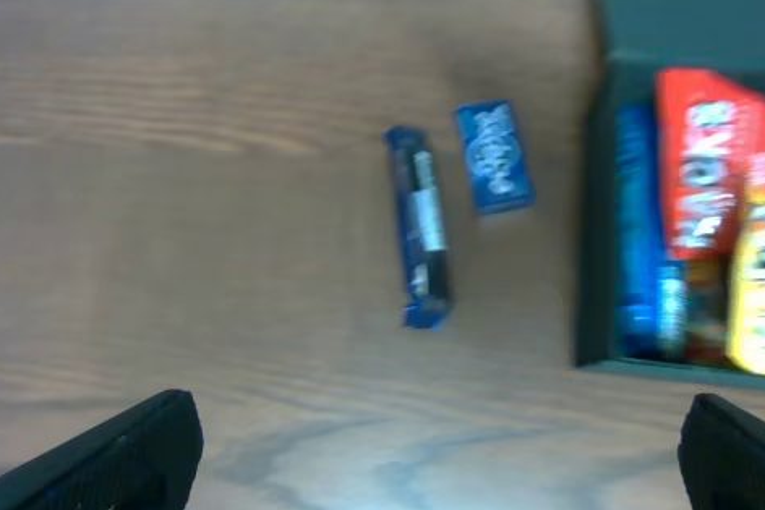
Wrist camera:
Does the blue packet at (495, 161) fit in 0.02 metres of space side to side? No
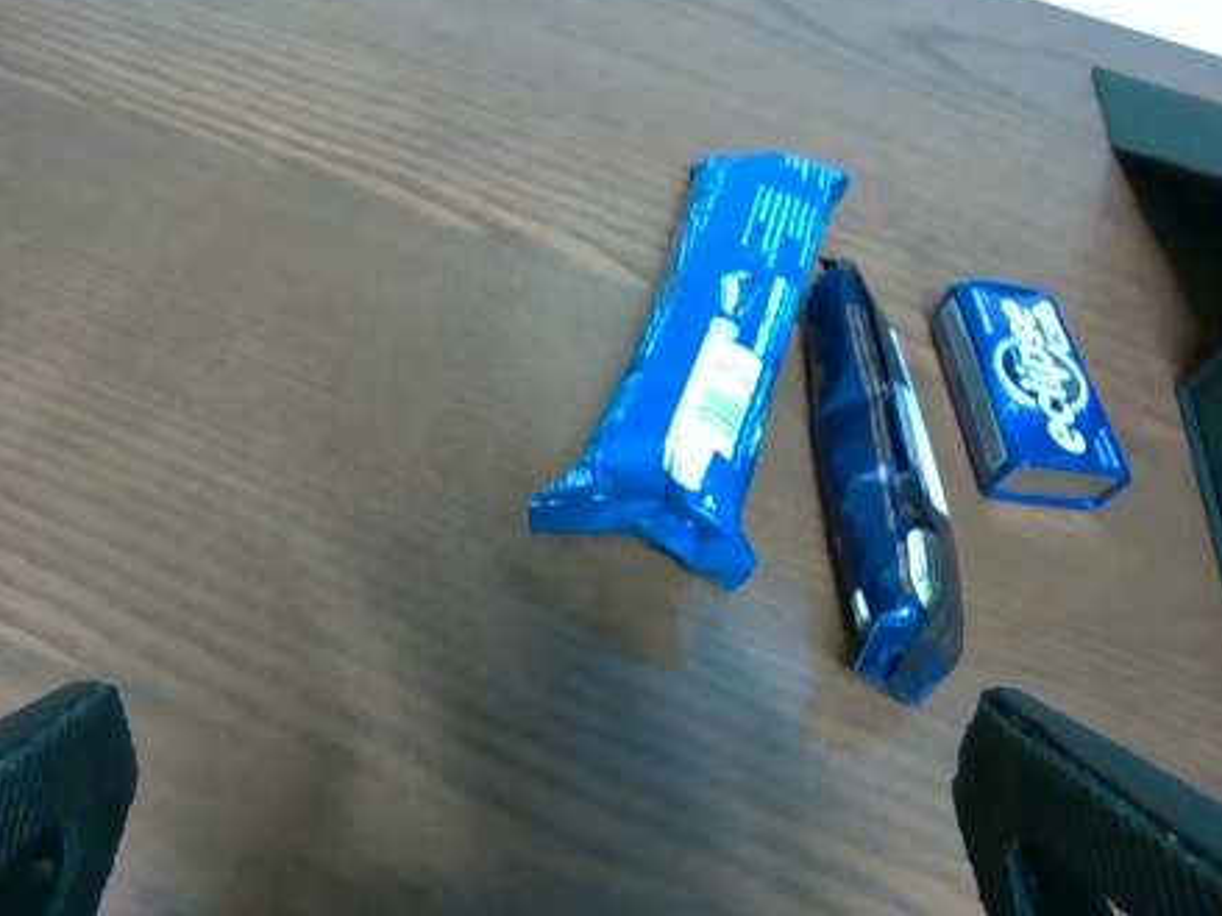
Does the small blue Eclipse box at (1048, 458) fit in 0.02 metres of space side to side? No
